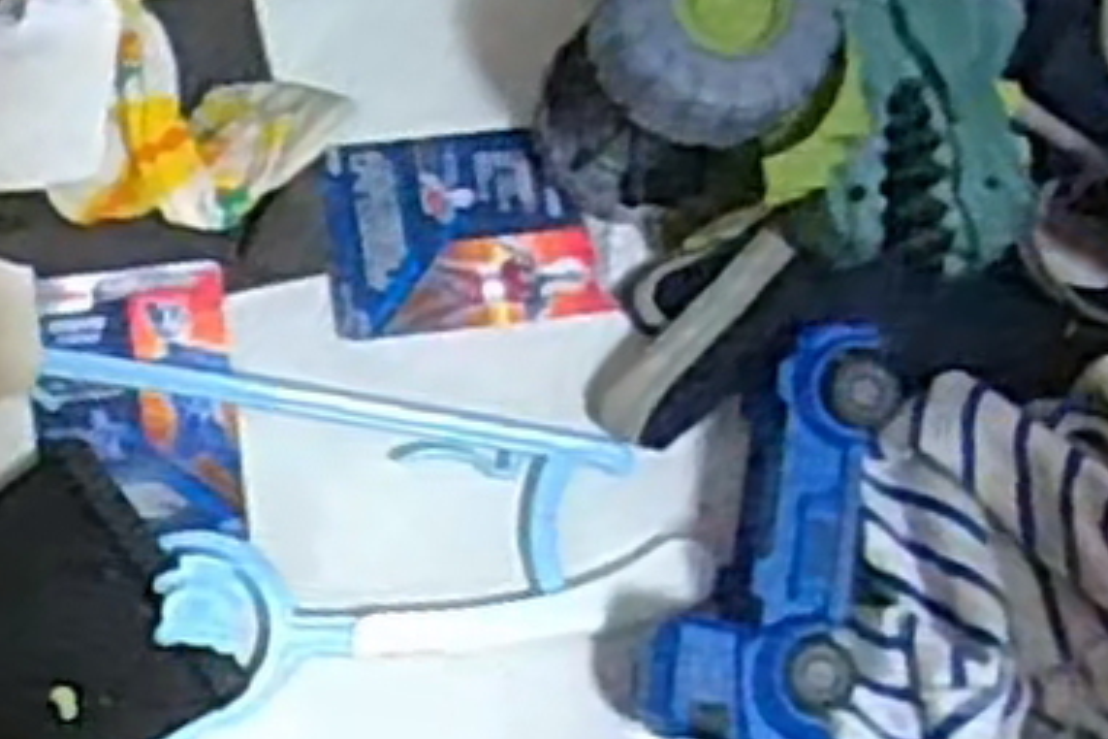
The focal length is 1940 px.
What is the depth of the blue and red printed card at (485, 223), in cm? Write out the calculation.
Endpoints: (327, 258), (594, 230)
Real size: about 7.9 cm
Apparent size = sqrt((594 - 327)^2 + (258 - 230)^2) = 268 px
Depth = focal length * real size / apparent size = 1940 * 7.9 / 268 = 57.2 cm
